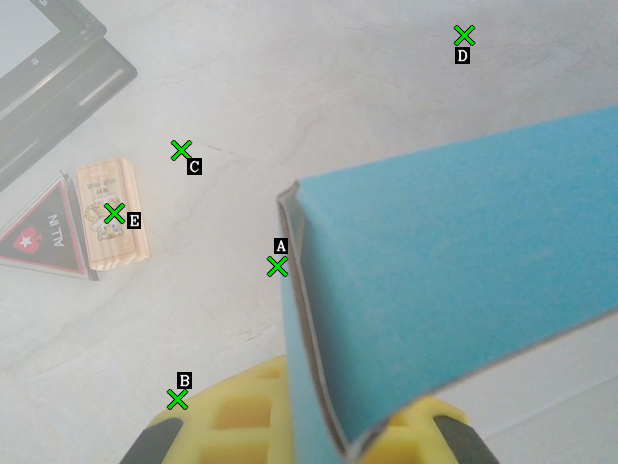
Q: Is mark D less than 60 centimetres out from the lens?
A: yes
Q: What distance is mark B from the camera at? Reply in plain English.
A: Along the camera's viewing axis, mark B is 20.6 centimetres out.
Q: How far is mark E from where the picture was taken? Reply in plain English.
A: From the viewpoint of this photo, mark E is 21.1 centimetres away.
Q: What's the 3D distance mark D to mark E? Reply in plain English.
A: The real-world distance between mark D and mark E is approximately 24.5 centimetres.
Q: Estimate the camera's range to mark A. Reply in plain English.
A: Mark A sits 21.8 centimetres from the camera.
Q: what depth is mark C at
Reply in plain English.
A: The depth of mark C is 23.3 centimetres.
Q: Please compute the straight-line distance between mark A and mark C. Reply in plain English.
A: Between mark A and mark C, the distance is 9.4 centimetres.
